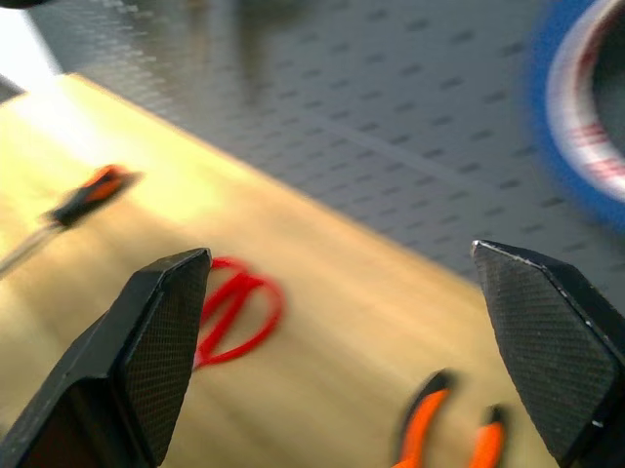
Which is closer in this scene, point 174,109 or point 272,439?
point 272,439

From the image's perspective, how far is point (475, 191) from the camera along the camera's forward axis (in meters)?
0.26

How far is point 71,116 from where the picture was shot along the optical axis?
49.8 cm

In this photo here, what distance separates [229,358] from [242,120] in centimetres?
21.9

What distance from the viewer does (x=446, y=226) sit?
0.29 metres

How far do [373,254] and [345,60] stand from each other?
163mm

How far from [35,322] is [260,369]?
196 mm

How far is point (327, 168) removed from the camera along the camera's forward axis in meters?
0.34

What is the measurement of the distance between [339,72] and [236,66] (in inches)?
4.23

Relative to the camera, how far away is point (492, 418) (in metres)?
0.25

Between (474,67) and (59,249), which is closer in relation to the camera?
(474,67)

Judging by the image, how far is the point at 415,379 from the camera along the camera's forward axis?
0.889 ft

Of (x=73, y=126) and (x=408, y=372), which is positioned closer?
(x=408, y=372)

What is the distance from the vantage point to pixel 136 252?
1.164ft

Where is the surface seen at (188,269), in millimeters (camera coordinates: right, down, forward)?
(-28, 9, 87)

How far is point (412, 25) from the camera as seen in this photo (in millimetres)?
207

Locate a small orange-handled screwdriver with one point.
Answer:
(83, 200)

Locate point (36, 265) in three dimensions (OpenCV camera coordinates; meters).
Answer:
(-0.255, 0.033, 0.352)
